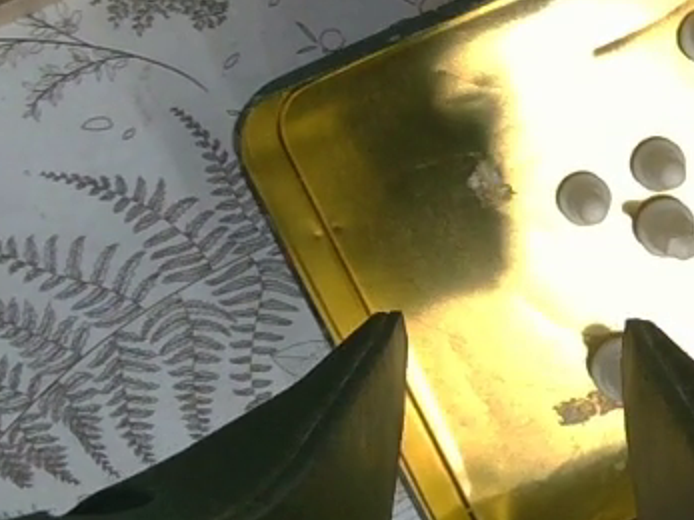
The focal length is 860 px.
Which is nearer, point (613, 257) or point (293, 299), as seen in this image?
point (613, 257)

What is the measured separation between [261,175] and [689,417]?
0.482 ft

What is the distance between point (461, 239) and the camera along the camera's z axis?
0.848ft

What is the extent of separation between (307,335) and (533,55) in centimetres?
11.0

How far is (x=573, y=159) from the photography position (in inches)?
9.76

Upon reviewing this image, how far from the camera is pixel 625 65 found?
0.785ft

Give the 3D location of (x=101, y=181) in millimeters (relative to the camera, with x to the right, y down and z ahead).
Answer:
(-70, -24, 273)

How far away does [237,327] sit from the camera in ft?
0.91

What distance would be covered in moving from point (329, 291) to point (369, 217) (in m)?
0.04

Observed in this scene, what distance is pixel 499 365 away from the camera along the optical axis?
26.6 cm

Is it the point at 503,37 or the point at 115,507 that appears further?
the point at 503,37

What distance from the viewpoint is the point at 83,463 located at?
0.969 ft

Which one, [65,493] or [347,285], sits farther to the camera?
[65,493]

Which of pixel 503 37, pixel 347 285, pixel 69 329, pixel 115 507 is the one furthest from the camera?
pixel 69 329

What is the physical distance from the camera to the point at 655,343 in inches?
4.71

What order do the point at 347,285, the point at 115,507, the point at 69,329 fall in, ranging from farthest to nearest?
the point at 69,329, the point at 347,285, the point at 115,507

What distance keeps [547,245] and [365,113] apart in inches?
2.63

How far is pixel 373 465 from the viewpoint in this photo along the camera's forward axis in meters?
0.11

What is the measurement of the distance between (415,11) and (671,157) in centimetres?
8.6

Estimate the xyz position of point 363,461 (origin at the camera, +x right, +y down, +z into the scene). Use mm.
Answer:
(2, 25, 108)

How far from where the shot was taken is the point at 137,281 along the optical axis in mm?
279

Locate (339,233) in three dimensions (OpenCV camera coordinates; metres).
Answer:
(-0.001, -0.008, 0.263)

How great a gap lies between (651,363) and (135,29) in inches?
7.76
